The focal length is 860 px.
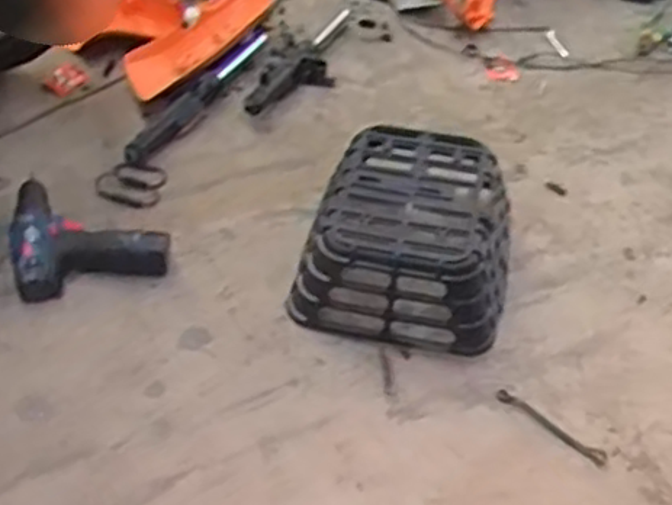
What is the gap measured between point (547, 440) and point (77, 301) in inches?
21.79

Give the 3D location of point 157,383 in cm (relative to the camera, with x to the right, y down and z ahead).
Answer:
(-19.5, 14.3, 94.3)

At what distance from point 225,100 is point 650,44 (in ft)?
2.595

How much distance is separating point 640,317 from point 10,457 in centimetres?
76.0

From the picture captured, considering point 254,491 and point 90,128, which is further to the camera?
point 90,128

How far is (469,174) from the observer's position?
3.530ft

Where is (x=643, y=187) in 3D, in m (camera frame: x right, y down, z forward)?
(0.450, -0.095, 1.256)

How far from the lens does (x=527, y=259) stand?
1.154m

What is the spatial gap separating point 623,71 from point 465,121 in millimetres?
338

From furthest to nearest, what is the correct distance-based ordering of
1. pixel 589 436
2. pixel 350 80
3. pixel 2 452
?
pixel 350 80 → pixel 589 436 → pixel 2 452

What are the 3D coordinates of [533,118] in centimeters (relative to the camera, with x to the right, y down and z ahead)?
(31.1, -21.2, 134.8)

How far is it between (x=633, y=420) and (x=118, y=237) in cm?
63.4

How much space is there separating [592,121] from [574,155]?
102mm

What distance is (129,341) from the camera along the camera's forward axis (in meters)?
0.962

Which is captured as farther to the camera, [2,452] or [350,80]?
[350,80]

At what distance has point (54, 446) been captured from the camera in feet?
2.878

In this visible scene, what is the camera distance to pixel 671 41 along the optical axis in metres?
1.523

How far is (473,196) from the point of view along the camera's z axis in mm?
1057

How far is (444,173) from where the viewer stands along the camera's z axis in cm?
108.6

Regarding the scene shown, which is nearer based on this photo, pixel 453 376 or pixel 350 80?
pixel 453 376

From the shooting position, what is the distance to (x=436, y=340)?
100.9 centimetres

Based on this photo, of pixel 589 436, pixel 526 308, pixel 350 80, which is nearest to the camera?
pixel 589 436

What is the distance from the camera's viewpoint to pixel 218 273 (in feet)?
3.417
